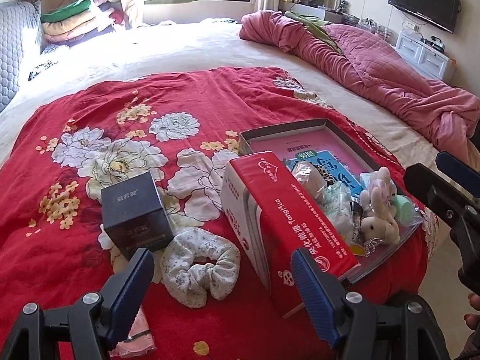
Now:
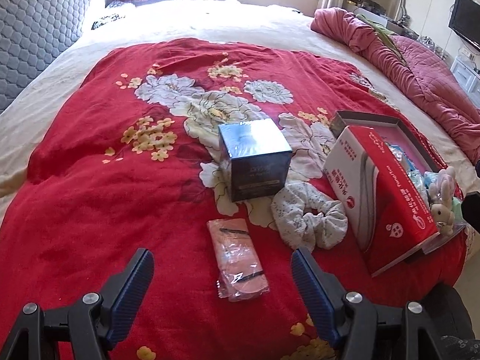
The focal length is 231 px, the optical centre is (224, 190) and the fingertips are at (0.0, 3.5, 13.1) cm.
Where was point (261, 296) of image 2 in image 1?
[152, 352]
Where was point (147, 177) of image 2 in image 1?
[56, 248]
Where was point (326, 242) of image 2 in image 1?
[215, 294]
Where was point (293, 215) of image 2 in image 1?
[175, 272]
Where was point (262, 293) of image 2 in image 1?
[149, 351]
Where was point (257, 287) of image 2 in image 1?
[141, 347]
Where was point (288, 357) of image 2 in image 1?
out of view
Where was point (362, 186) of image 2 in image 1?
[249, 228]
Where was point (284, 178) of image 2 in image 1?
[171, 230]
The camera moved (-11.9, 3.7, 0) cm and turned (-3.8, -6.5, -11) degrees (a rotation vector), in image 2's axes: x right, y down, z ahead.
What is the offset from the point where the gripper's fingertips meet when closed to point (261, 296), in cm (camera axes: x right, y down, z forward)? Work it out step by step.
Match in image 1: (152, 352)
Lens distortion: too large to triangulate
Depth by eye: about 21.1 cm
Right of the camera: about 3.8 cm
Down from the camera: about 10.6 cm
Offset = (right, down, depth) - fingertips = (3.8, 10.6, 21.1) - (0.0, 3.5, 13.1) = (3.8, 7.1, 8.0) cm
Between the fingers? no
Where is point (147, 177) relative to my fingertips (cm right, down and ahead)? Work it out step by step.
Match in image 1: (56, 248)
Lens distortion: too large to triangulate
Depth by eye: about 28.8 cm
Right of the camera: about -10.0 cm
Down from the camera: about -1.7 cm
Offset = (right, down, depth) - fingertips = (-10.0, -1.7, 28.8) - (0.0, 3.5, 13.1) = (-10.0, -5.2, 15.7) cm
Between the fingers? no
